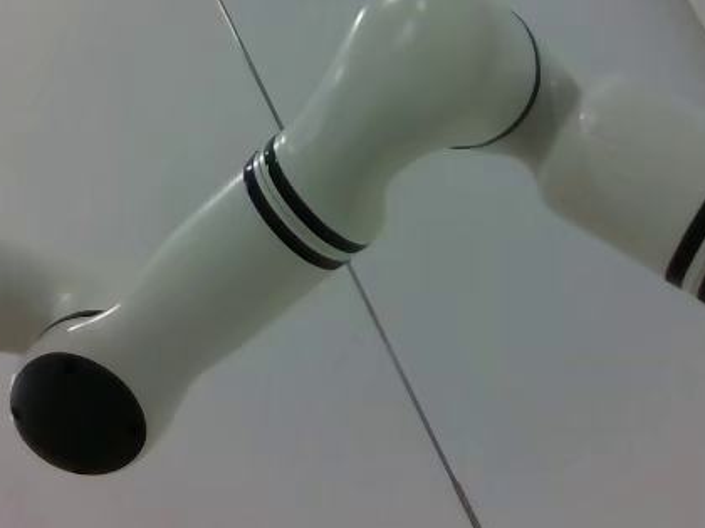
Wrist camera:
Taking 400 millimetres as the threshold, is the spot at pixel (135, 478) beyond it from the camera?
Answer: Yes
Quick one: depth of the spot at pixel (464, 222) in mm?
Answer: 899 millimetres from the camera.
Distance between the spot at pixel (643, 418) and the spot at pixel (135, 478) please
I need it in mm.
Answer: Best guess: 428 millimetres.
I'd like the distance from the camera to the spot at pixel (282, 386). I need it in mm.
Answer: It's 858 millimetres away.
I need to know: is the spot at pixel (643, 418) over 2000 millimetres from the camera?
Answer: No
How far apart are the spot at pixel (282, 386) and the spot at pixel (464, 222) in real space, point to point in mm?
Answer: I'd say 215 millimetres.
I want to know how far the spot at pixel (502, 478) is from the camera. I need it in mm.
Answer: 859 millimetres.
